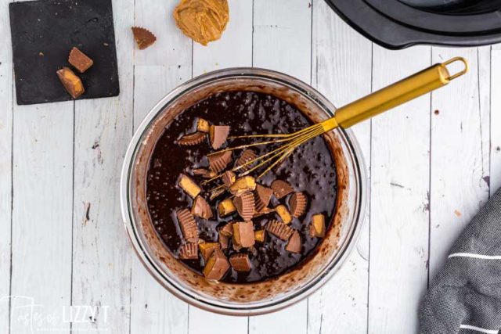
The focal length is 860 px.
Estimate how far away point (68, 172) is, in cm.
96.8
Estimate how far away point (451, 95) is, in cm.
98.6
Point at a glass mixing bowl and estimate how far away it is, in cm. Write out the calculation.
Location: (272, 286)
Edge pixels: (202, 75), (282, 307)
Span in the image = sqrt((282 - 202)**2 + (307 - 75)**2) = 245 px
Real span ~ 25.9 cm
Distance = focal length * real span / span in the image = 860 * 25.9 / 245 = 90.9 cm
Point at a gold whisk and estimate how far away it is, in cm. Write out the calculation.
Location: (347, 116)
Edge pixels: (206, 181), (466, 62)
Span in the image = sqrt((466 - 206)**2 + (181 - 62)**2) = 286 px
Real span ~ 24.5 cm
Distance = focal length * real span / span in the image = 860 * 24.5 / 286 = 73.7 cm
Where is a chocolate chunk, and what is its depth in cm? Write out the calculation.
Location: (187, 224)
Edge pixels: (182, 209), (194, 241)
Span in the image = sqrt((194 - 182)**2 + (241 - 209)**2) = 34 px
Real span ~ 3.6 cm
Distance = focal length * real span / span in the image = 860 * 3.6 / 34 = 91.1 cm
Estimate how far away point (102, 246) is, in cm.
96.8
